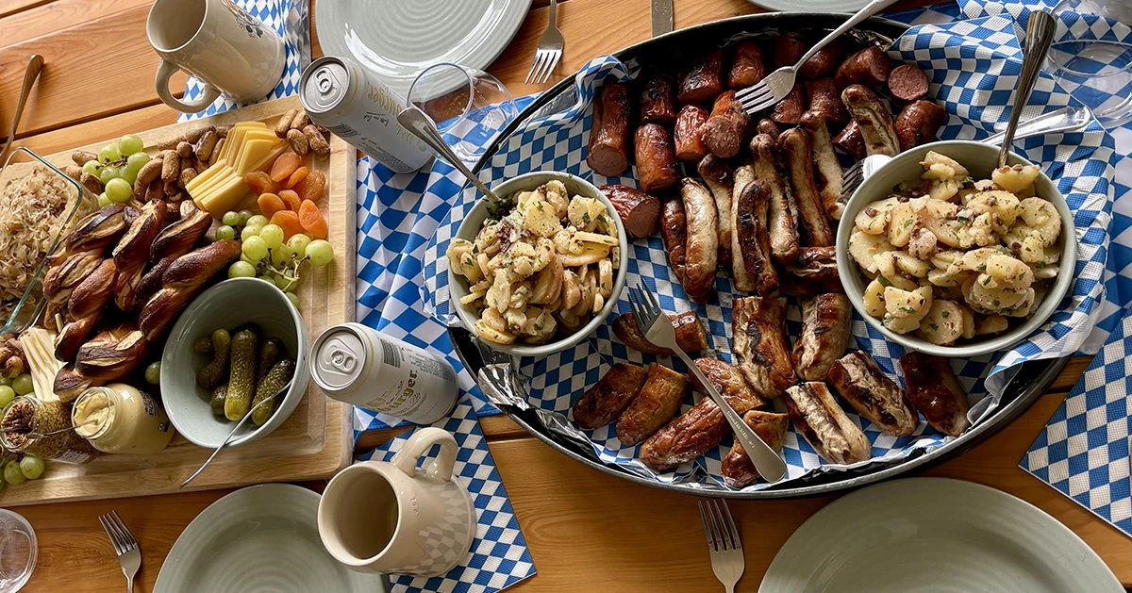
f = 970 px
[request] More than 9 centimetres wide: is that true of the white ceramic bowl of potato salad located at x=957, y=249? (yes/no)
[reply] Yes
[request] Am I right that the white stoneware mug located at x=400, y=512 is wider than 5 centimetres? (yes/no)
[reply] Yes
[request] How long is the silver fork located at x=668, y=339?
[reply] About 18.1 centimetres
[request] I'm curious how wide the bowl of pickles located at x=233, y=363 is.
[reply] About 12.8 centimetres
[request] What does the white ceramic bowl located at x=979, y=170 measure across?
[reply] About 16.2 centimetres
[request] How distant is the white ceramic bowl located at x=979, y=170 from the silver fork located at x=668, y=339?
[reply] About 25.0 centimetres
